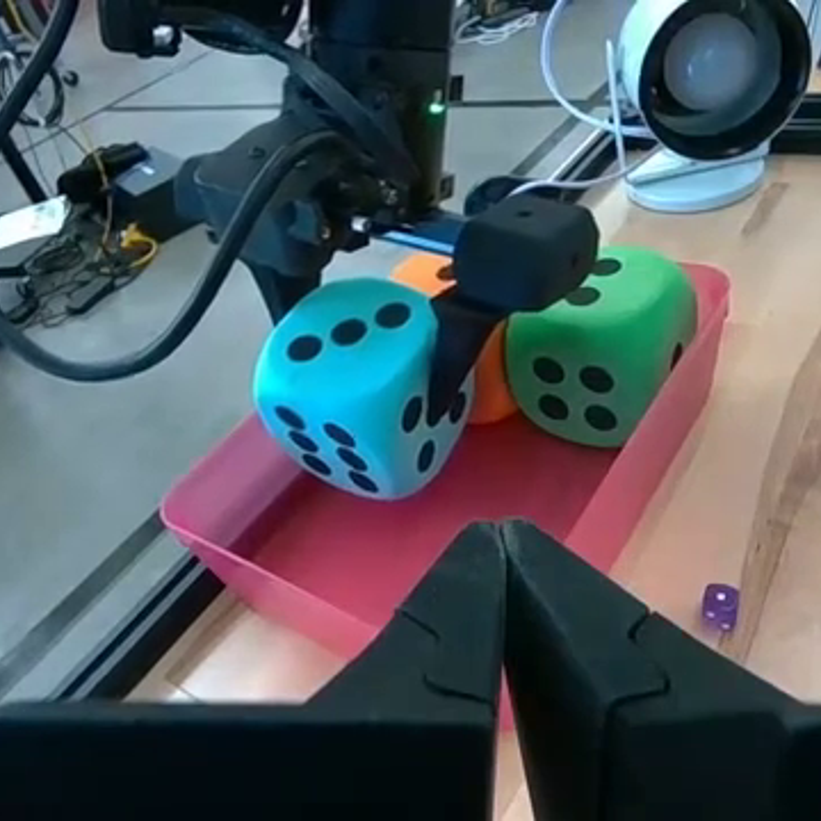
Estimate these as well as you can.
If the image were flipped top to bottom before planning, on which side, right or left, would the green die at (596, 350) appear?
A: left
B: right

B: right

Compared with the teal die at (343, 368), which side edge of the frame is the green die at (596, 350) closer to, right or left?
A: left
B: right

B: right

